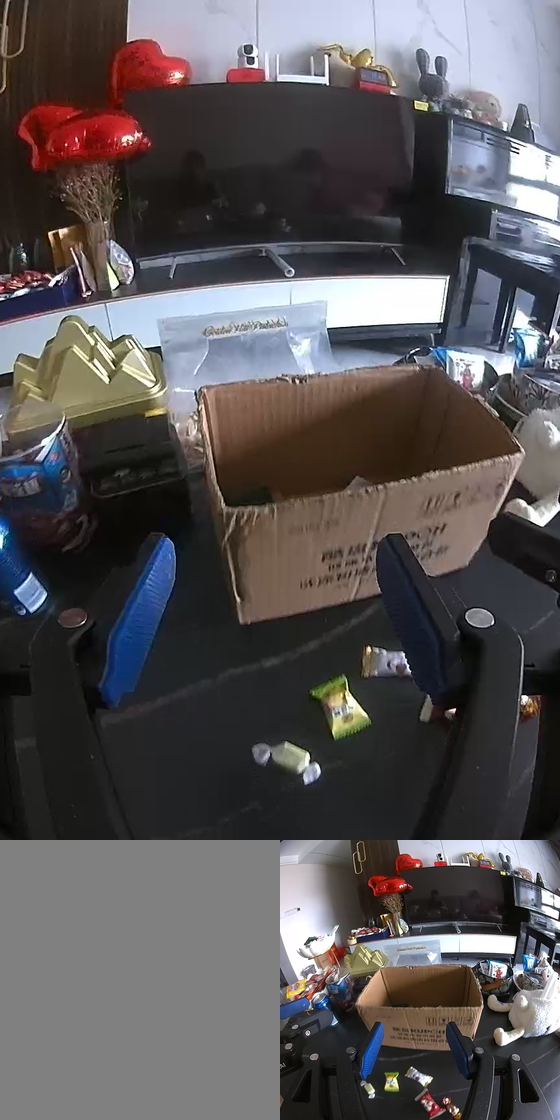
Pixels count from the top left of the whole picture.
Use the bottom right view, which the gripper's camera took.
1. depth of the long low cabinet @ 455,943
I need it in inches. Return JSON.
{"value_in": 50}
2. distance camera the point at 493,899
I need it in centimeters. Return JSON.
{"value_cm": 118}
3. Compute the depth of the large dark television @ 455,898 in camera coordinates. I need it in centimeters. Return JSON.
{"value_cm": 127}
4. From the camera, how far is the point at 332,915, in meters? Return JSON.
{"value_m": 2.14}
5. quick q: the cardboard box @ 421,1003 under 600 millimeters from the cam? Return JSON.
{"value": true}
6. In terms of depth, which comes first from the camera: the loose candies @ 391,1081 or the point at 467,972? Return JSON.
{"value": "loose candies @ 391,1081"}
